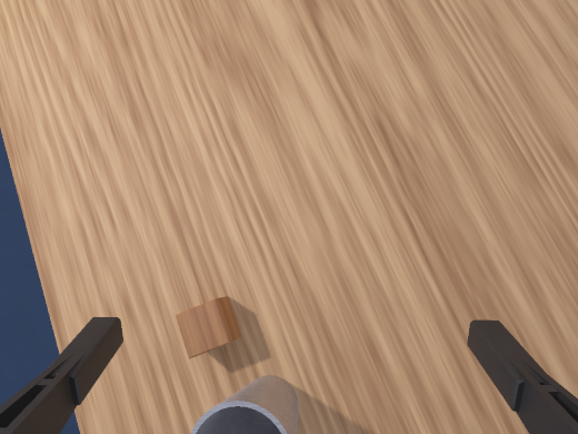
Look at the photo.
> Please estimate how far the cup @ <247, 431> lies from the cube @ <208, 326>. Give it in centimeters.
Approximately 8.7 cm.
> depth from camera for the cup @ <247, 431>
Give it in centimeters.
Approximately 30.7 cm.
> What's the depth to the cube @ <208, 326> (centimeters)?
Approximately 30.4 cm.
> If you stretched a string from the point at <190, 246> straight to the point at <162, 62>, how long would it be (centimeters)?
Approximately 18.8 cm.
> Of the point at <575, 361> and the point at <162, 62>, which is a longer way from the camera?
The point at <162, 62>.
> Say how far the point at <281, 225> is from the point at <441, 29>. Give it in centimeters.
Approximately 22.9 cm.
